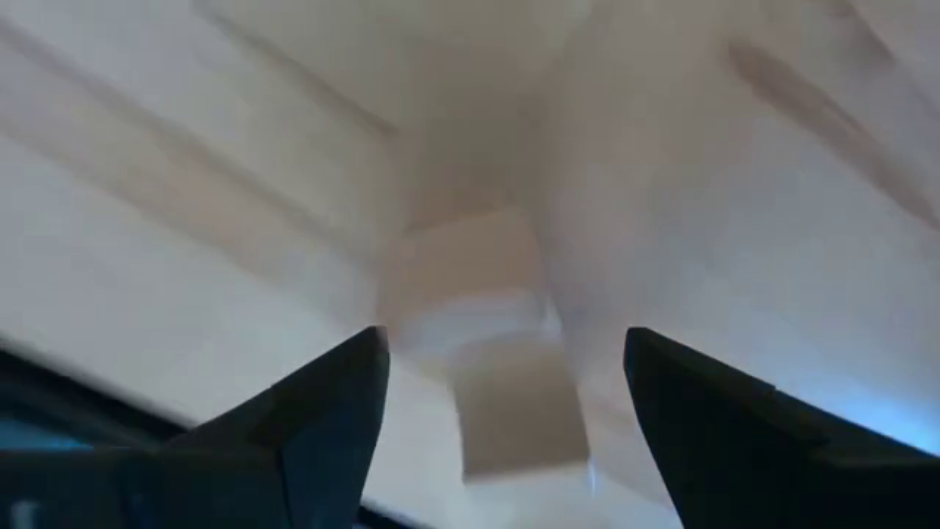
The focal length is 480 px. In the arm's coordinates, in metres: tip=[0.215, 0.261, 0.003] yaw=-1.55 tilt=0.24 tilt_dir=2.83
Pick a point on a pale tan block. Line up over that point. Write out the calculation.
Pale tan block: pixel (485, 366)
Where the gripper would land: (514, 305)
Error right in the picture: about -0.006 m
Error up in the picture: about -0.011 m
Picture right, in the arm's axes = (cos(yaw), sin(yaw)) = (cos(-1.55), sin(-1.55)) = (0.021, -1.000)
Picture up, in the arm's axes = (-sin(yaw), cos(yaw)) = (1.000, 0.021)
Move = error right * picture right + error up * picture up = -0.006 * (0.021, -1.000) + (-0.011) * (1.000, 0.021) = (-0.011, 0.006) m
Target = tip + move = (0.215, 0.261) + (-0.011, 0.006) = (0.204, 0.267) m
Distance to move = sqrt((-0.011)^2 + 0.006^2) = 0.013 m
Lined up to begin with (within 0.02 m)? 0.013 < 0.02, so yes
